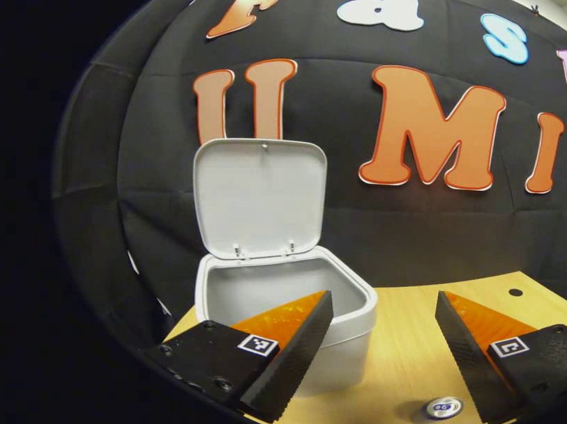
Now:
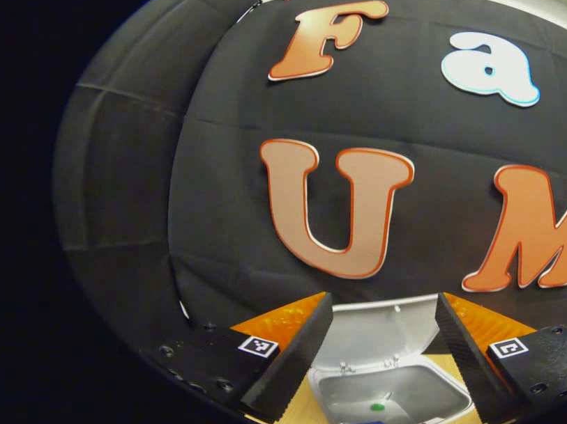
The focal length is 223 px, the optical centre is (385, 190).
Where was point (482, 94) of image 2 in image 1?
[369, 24]
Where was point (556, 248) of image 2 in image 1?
[452, 143]
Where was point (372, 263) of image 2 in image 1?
hidden
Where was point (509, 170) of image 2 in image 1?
[385, 68]
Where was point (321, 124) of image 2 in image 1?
[240, 59]
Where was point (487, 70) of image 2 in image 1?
[377, 10]
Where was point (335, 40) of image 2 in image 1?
[260, 4]
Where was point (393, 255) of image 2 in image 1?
hidden
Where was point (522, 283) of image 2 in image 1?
[426, 179]
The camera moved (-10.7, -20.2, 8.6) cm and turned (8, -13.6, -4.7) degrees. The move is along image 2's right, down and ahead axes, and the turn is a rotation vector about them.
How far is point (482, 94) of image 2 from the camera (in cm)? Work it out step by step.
Match in image 1: (369, 24)
Lens distortion: too large to triangulate
Depth ≈ 41.8 cm
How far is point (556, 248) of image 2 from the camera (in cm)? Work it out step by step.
Match in image 1: (452, 143)
Lens distortion: too large to triangulate
Depth ≈ 40.6 cm
